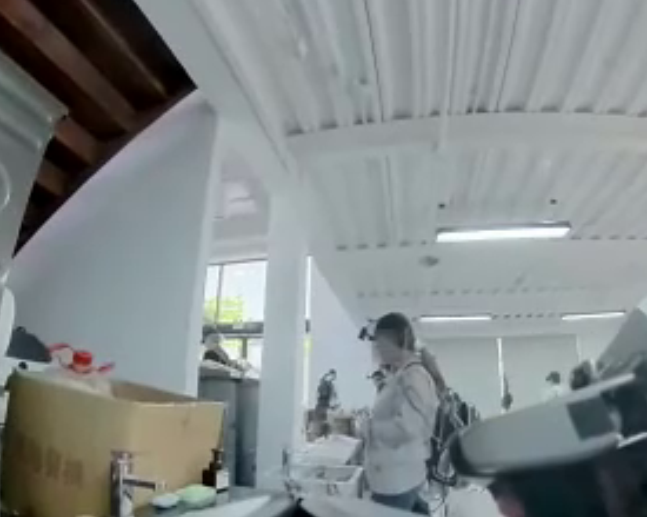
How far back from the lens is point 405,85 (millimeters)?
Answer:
Around 2108mm.
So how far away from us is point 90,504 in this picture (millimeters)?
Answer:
Maybe 665mm.
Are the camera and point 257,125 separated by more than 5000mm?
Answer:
No
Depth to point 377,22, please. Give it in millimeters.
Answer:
1720mm, roughly.
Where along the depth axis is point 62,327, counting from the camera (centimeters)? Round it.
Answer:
The depth is 163cm.
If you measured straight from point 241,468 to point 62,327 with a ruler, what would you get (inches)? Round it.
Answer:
About 54in.
